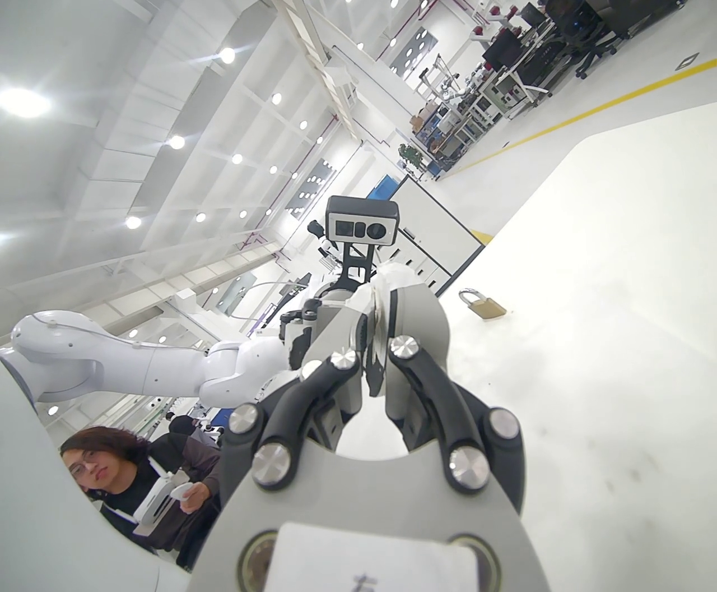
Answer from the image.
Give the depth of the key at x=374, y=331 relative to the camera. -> 117 mm.
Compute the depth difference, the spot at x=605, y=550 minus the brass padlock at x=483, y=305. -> -251 mm.
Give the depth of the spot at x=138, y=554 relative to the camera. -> 316 mm.
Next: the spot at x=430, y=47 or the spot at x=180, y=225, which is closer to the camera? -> The spot at x=180, y=225.
